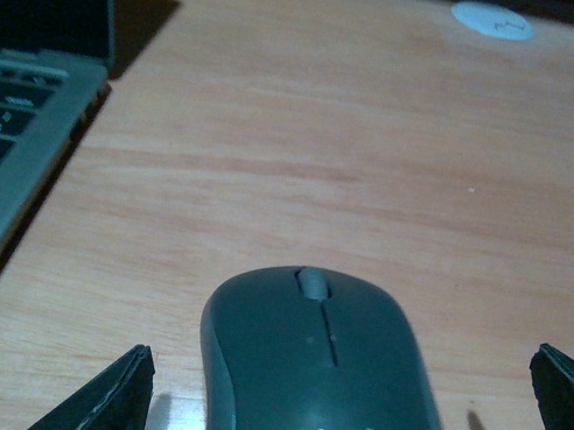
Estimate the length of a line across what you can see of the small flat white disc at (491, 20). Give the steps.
Real size ≈ 7.0 cm
Endpoints: (450, 10), (534, 31)
Apparent size = √((534 - 450)² + (31 - 10)²) = 87 px
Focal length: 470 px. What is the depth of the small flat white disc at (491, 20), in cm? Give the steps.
Depth = focal length × real size / apparent size = 470 × 7.0 / 87 = 37.8 cm
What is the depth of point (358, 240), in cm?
18.7
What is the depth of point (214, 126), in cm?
22.3
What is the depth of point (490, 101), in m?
0.282
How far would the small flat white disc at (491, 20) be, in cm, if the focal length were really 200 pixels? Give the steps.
Depth = focal length × real size / apparent size = 200 × 7.0 / 87 = 16.1 cm
